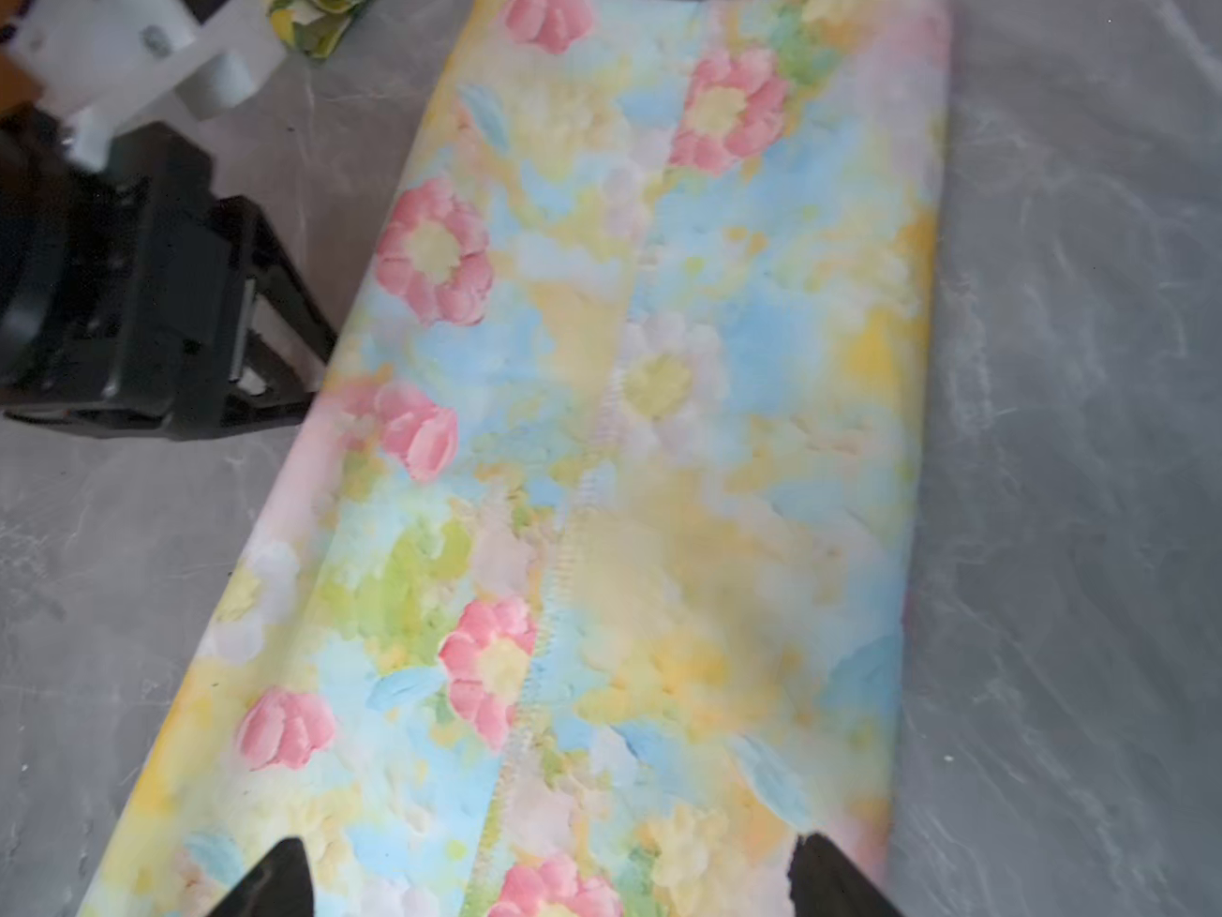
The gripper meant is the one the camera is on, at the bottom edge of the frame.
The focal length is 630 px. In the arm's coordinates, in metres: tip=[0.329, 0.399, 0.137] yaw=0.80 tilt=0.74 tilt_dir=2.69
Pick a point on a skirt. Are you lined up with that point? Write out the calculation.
Skirt: pixel (648, 501)
Spot straight below the gripper: (649, 775)
Offset right in the picture ≈ 0.001 m
Offset up in the picture ≈ 0.081 m
Picture right, in the arm's axes = (cos(yaw), sin(yaw)) = (cos(0.80), sin(0.80)) = (0.697, 0.717)
Picture up, in the arm's axes = (-sin(yaw), cos(yaw)) = (-0.717, 0.697)
Move = offset right × picture right + offset up × picture up = 0.001 × (0.697, 0.717) + 0.081 × (-0.717, 0.697) = (-0.057, 0.057) m
Target = tip + move = (0.329, 0.399) + (-0.057, 0.057) = (0.272, 0.456) m
Distance to move = √((-0.057)² + 0.057²) = 0.081 m
Lined up (within 0.02 m)? 0.081 ≥ 0.02, so no
